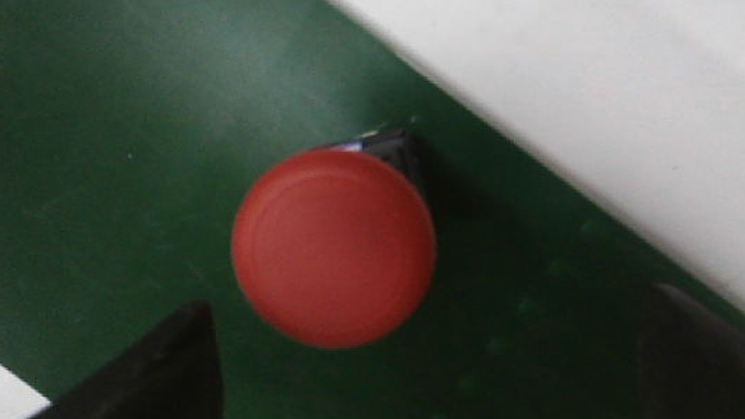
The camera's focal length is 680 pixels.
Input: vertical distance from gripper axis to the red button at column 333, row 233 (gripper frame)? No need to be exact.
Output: Up 2 centimeters
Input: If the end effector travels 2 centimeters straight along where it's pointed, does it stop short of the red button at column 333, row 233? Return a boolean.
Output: False
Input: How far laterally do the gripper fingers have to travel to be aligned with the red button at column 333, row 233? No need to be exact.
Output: Left 2 centimeters
